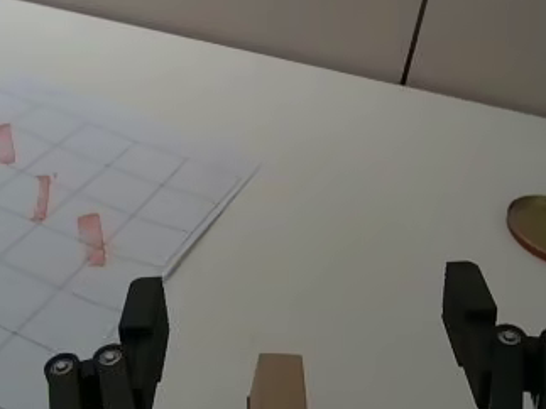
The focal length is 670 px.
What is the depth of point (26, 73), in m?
0.48
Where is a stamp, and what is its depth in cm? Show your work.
Location: (279, 394)
Edges: (251, 392), (305, 392)
Size in pixels = 305 - 251 = 54 px
Physical size ≈ 2.1 cm
Distance from the camera = focal length × physical size / size in pixels = 670 × 2.1 / 54 = 26.1 cm
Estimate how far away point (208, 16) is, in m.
0.57
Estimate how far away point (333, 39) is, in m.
0.55
